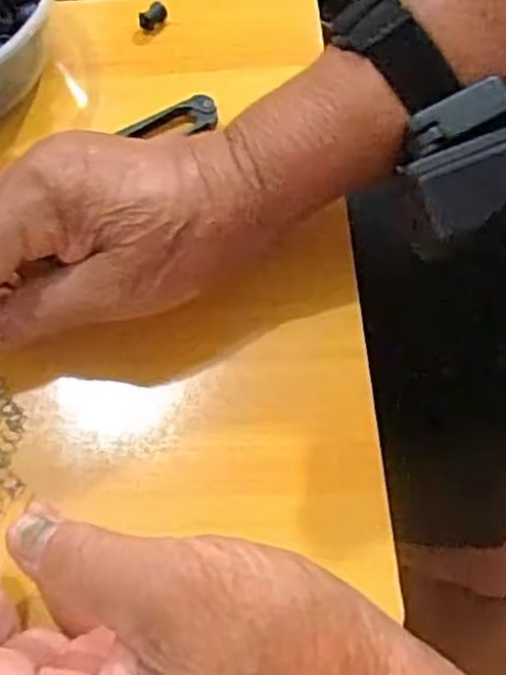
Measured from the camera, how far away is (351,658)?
0.210 meters

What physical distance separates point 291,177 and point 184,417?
0.323ft

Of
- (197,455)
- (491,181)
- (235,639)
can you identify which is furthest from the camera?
(197,455)

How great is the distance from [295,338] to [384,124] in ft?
0.298

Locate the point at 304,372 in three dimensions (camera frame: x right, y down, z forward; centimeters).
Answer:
(1.9, 1.3, 30.8)

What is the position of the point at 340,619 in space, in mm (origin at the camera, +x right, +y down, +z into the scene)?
(22, 71, 213)

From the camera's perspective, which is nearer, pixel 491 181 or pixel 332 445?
pixel 491 181

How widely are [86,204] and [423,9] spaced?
13.4 centimetres

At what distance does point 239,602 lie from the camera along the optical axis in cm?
20.3

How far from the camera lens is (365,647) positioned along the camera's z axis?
0.698 feet

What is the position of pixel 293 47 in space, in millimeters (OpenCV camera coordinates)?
(20, -142, 371)

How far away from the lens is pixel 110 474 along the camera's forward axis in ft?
0.955

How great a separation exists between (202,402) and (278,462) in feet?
0.116

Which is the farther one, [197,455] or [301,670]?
[197,455]

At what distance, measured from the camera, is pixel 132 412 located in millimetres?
298

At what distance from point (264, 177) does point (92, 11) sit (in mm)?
174

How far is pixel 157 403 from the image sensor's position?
0.982 ft

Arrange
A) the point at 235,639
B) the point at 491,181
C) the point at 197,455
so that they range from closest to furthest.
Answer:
the point at 235,639 → the point at 491,181 → the point at 197,455

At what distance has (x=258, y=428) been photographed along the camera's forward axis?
0.975 ft

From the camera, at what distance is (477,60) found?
25.9cm

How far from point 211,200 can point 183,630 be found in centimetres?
13.6

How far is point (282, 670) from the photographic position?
20.2 cm

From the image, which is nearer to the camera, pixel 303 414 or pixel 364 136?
pixel 364 136
